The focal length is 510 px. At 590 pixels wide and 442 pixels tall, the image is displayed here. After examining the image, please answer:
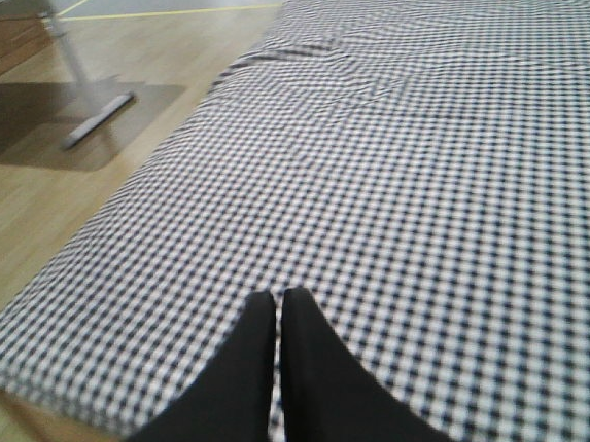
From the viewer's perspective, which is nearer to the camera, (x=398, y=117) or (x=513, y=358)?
(x=513, y=358)

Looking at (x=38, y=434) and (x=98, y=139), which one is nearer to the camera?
(x=38, y=434)

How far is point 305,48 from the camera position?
4.333 feet

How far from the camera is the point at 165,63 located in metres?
2.986

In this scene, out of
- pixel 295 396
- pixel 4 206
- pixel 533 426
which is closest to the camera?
pixel 295 396

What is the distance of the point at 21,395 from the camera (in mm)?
697

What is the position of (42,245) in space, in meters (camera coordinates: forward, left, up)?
(1.774, 0.882, -0.084)

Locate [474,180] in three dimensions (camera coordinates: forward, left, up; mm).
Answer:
(812, -281, 64)

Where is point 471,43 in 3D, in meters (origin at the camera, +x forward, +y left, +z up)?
(1.202, -0.413, 0.418)

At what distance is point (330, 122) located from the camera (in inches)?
40.77

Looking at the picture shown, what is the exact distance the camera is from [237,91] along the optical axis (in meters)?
1.220

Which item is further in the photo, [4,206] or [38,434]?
[4,206]

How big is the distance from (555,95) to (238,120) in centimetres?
62.5

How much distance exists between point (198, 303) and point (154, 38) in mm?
3092

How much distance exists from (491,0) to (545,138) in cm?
71.3

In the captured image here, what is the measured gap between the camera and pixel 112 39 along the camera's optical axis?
3.519 meters

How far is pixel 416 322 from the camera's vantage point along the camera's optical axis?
2.053 ft

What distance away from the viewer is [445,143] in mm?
906

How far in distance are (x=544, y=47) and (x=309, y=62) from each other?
0.530 meters

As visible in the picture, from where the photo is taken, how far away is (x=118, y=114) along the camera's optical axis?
251.8cm

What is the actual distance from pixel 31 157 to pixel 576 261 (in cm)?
229.7

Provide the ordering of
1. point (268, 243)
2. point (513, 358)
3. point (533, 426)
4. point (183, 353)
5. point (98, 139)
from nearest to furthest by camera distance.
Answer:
1. point (533, 426)
2. point (513, 358)
3. point (183, 353)
4. point (268, 243)
5. point (98, 139)

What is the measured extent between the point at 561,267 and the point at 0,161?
2398mm
